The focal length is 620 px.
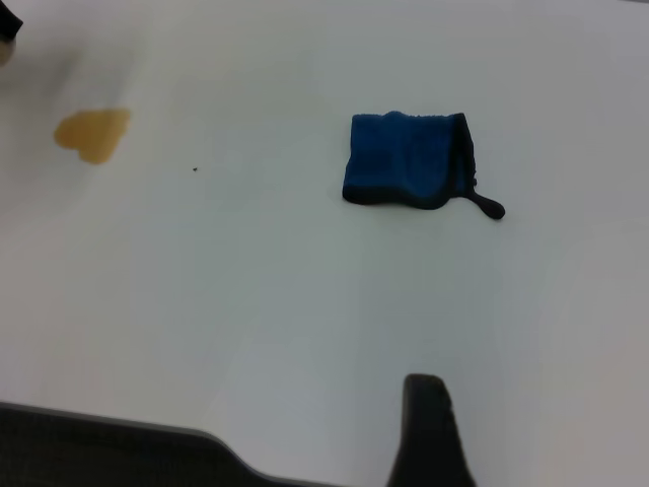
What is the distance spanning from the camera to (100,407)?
1.554ft

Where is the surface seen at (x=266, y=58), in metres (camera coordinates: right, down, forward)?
(-0.058, -0.209, 0.678)

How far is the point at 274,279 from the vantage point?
53.3 cm

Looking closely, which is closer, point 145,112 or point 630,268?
point 630,268

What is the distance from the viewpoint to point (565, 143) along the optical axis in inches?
24.30

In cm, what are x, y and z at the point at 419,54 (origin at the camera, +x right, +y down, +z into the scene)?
(11.1, -21.5, 68.5)

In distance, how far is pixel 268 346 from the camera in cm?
50.0

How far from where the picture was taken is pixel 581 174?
0.597 meters

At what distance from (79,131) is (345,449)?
1.327 feet

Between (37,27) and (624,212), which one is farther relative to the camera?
(37,27)

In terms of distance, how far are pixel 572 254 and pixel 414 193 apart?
14.8 centimetres

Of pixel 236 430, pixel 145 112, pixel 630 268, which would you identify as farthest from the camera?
pixel 145 112

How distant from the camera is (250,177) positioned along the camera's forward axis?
23.28 inches

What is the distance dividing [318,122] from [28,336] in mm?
333

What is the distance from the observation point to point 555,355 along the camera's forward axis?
0.498m

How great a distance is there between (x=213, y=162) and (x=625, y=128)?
414 millimetres

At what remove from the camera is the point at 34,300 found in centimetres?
52.1

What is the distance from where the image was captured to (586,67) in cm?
67.6

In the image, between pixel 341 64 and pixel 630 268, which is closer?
pixel 630 268

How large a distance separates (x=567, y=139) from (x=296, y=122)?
0.271 metres

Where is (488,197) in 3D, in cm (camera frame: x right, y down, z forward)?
(15.9, -4.8, 58.2)

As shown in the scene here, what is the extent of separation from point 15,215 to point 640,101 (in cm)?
62.8

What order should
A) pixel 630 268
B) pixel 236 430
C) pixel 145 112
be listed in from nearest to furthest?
pixel 236 430 < pixel 630 268 < pixel 145 112
